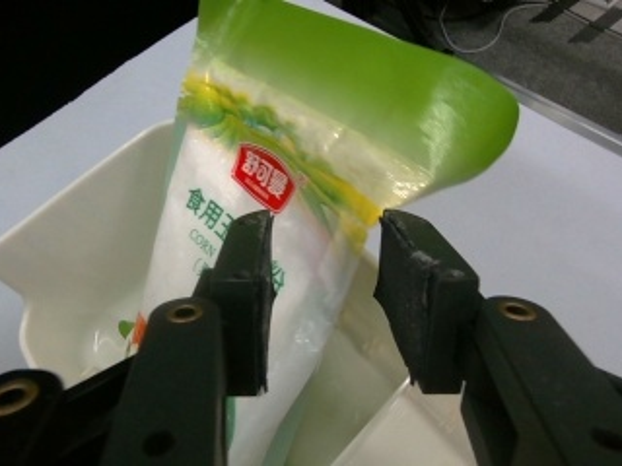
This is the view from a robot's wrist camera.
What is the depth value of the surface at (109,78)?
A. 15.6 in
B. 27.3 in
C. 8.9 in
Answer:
A
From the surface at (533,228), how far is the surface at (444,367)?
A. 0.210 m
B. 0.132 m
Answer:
A
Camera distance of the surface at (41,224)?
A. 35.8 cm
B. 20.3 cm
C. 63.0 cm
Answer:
B
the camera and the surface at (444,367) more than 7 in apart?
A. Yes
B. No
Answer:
B
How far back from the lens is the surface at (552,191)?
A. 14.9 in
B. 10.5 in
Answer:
B
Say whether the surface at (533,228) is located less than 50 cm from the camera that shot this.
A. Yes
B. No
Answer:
A
